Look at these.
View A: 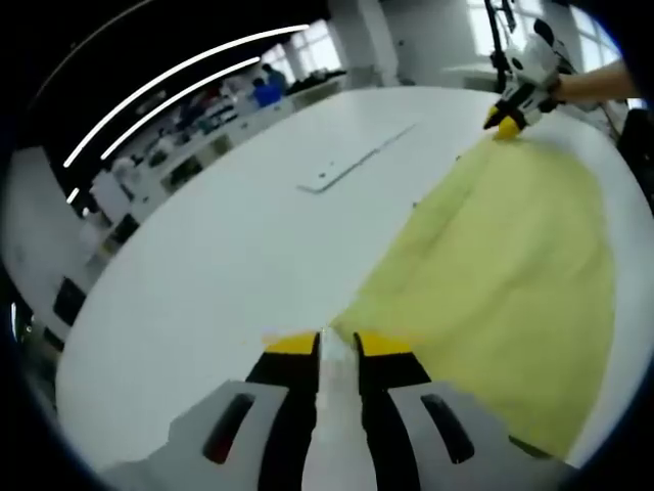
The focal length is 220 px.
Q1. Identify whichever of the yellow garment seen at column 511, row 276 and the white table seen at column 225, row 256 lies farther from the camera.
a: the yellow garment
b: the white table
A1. b

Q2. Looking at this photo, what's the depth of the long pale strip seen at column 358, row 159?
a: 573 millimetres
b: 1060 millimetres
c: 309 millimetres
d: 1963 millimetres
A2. c

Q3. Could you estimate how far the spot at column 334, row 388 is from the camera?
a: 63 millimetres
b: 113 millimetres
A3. b

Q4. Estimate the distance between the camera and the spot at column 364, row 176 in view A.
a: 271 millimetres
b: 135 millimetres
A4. a

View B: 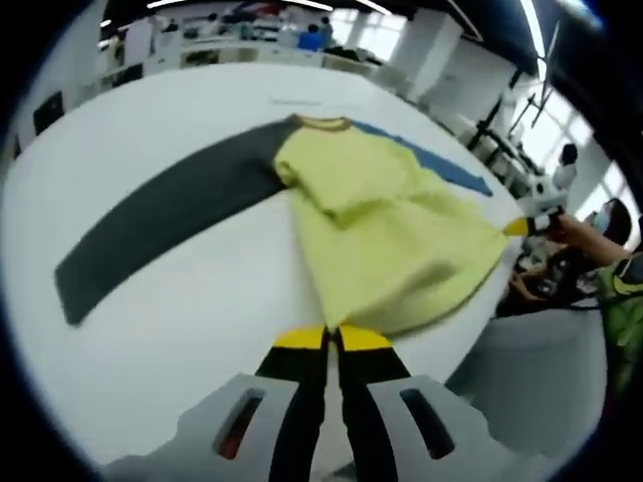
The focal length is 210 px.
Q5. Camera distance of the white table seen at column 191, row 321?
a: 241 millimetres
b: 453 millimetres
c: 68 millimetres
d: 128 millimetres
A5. d

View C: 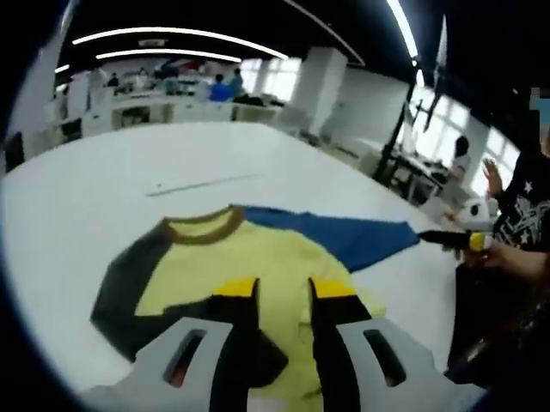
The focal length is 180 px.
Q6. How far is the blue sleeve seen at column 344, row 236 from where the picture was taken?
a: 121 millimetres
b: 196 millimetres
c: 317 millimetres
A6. c

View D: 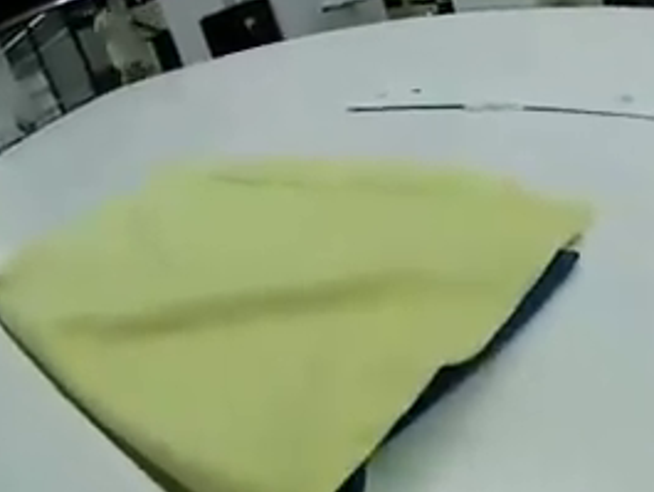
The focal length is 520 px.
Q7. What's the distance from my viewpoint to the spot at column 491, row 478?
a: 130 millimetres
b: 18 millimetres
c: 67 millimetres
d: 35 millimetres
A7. a

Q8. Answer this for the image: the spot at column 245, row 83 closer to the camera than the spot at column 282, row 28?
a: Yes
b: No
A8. a

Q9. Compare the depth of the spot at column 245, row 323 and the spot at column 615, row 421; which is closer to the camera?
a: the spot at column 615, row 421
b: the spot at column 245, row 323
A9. a

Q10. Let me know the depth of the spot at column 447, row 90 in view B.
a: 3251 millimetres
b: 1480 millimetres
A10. a

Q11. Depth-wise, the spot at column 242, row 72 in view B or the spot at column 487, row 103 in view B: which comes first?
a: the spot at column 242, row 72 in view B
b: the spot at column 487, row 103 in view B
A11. a

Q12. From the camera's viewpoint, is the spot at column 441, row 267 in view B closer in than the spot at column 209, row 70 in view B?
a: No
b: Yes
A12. b

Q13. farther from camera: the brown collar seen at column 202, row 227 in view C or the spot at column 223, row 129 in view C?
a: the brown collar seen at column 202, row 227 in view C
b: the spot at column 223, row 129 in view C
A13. b

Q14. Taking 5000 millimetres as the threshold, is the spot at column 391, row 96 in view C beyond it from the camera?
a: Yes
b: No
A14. b

